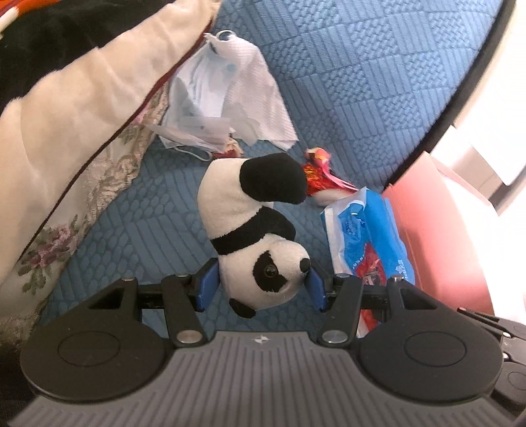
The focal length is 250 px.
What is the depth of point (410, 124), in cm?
31.9
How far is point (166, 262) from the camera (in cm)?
20.4
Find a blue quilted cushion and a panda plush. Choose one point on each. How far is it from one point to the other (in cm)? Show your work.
Blue quilted cushion: at (361, 82), depth ≈ 29.9 cm
Panda plush: at (253, 230), depth ≈ 14.3 cm
Difference in the image plane ≈ 23.6 cm
Depth difference = 29.9 - 14.3 = 15.6 cm
Distance = √(difference in the image plane² + depth difference²) = √(23.6² + 15.6²) = 28.3 cm
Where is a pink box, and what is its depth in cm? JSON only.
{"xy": [441, 236], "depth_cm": 25.9}
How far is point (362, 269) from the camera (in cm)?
18.2
